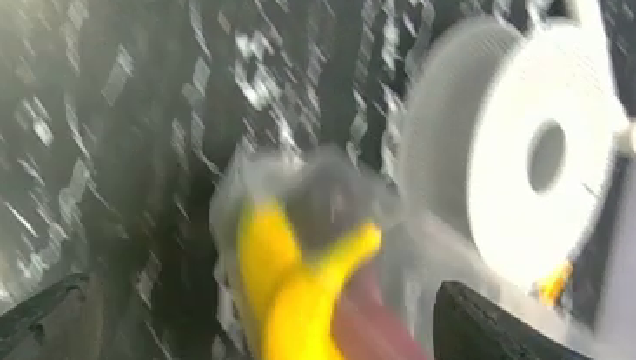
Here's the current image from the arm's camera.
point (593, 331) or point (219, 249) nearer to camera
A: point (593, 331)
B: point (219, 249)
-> B: point (219, 249)
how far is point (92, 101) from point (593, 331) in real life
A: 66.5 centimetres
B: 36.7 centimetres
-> A: 66.5 centimetres
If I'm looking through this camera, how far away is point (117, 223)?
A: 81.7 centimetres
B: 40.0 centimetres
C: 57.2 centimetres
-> B: 40.0 centimetres
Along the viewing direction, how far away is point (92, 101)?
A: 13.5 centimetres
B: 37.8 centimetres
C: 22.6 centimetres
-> B: 37.8 centimetres
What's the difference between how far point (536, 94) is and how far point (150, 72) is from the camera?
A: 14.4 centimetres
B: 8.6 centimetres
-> A: 14.4 centimetres
